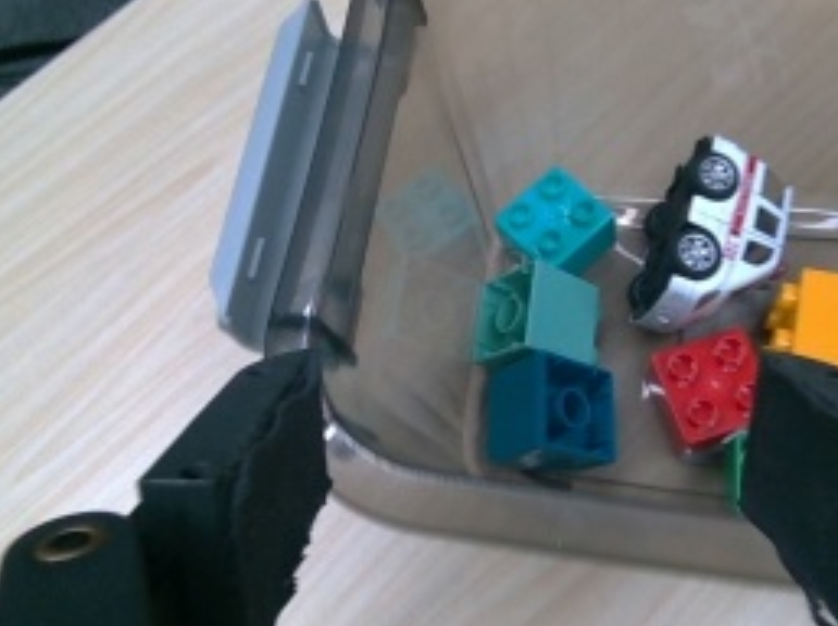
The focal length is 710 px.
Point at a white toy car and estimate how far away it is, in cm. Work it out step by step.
Location: (718, 226)
Opposite edges: (656, 329), (762, 164)
Span in pixels = sqrt((762 - 656)^2 + (329 - 164)^2) = 196 px
Actual span ≈ 6.4 cm
Depth = focal length * actual span / span in pixels = 710 * 6.4 / 196 = 23.2 cm
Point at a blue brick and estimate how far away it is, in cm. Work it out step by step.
Location: (555, 226)
Opposite edges: (524, 193), (591, 260)
Span in pixels = sqrt((591 - 524)^2 + (260 - 193)^2) = 95 px
Actual span ≈ 3.4 cm
Depth = focal length * actual span / span in pixels = 710 * 3.4 / 95 = 25.4 cm
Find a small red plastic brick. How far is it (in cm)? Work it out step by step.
Location: (702, 373)
Opposite edges: (696, 339), (726, 439)
Span in pixels = sqrt((726 - 696)^2 + (439 - 339)^2) = 104 px
Actual span ≈ 3.3 cm
Depth = focal length * actual span / span in pixels = 710 * 3.3 / 104 = 22.5 cm
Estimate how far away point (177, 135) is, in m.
0.322
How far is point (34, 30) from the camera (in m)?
1.250
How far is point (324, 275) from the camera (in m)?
0.138
